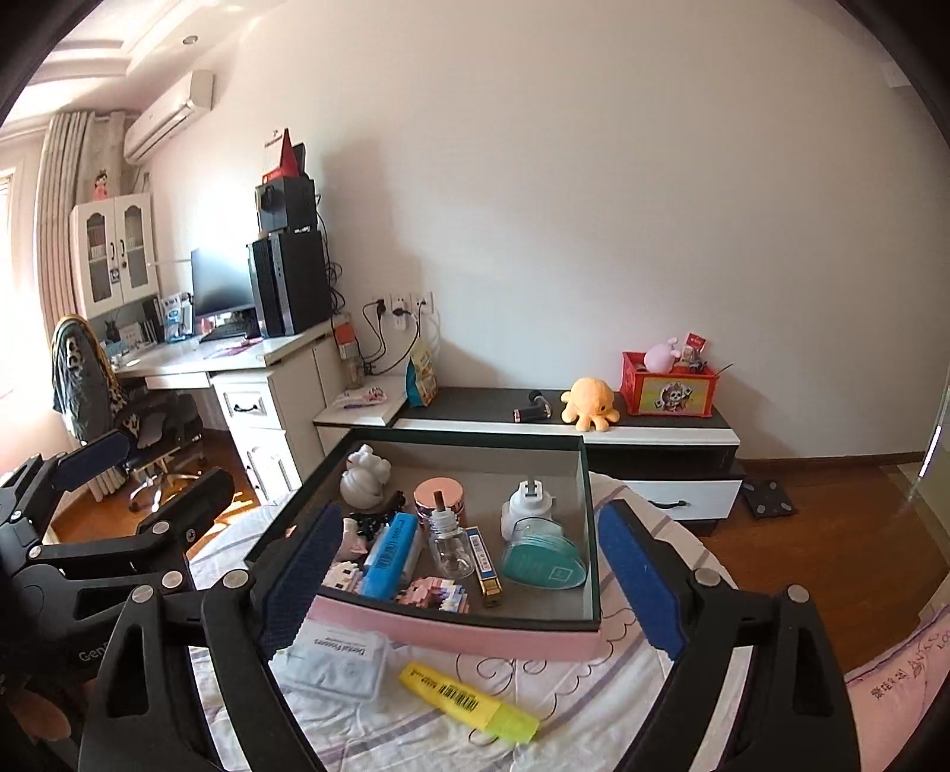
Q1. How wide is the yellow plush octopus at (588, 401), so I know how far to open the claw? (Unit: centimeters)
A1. My estimate is 16.2cm.

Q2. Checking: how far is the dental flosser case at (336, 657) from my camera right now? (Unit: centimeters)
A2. Looks like 19.3cm.

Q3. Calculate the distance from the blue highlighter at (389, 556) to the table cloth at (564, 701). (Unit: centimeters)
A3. Just about 17.4cm.

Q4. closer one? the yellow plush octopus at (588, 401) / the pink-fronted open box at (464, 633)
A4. The pink-fronted open box, it seems.

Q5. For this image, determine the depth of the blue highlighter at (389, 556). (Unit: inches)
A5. That's 10.6in.

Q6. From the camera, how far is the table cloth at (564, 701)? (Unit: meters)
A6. The camera is 0.178m from the table cloth at (564, 701).

